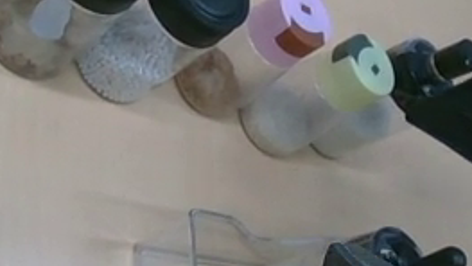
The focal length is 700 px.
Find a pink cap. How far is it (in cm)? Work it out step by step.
Location: (288, 26)
Opposite edges: (255, 49), (322, 4)
Size in pixels = √((322 - 255)² + (49 - 4)²) = 81 px
Real size ≈ 5.5 cm
Distance from the camera = focal length × real size / size in pixels = 700 × 5.5 / 81 = 47.5 cm
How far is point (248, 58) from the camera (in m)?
0.47
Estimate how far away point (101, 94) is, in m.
0.48
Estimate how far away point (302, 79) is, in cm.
50.4
